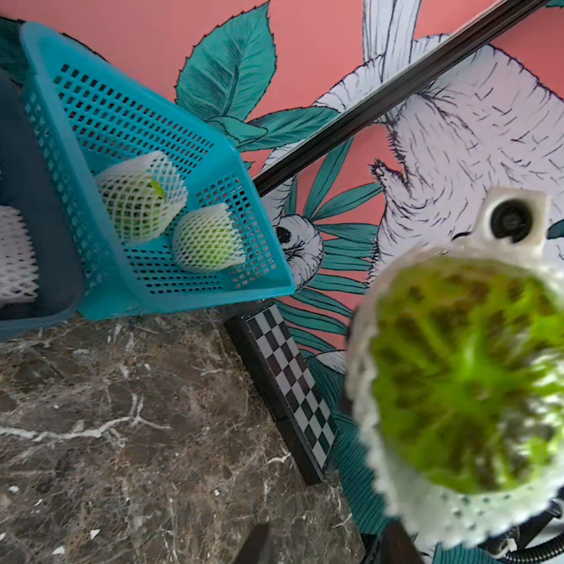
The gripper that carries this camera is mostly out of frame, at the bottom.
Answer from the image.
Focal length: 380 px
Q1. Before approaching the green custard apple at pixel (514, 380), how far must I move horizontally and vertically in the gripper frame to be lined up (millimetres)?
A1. To center the green custard apple at pixel (514, 380) on the tool axis, the gripper moves 56 mm to the right and 23 mm up.

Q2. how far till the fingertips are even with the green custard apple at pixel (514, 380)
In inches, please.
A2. Measured along the approach axis, the fingertips are short of the green custard apple at pixel (514, 380) by 1.2 in.

